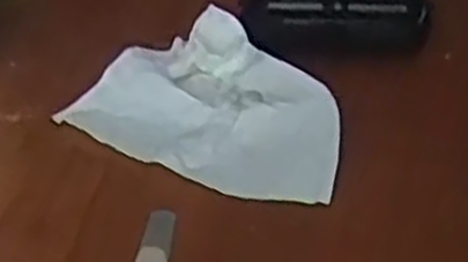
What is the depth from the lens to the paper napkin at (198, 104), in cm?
45.3
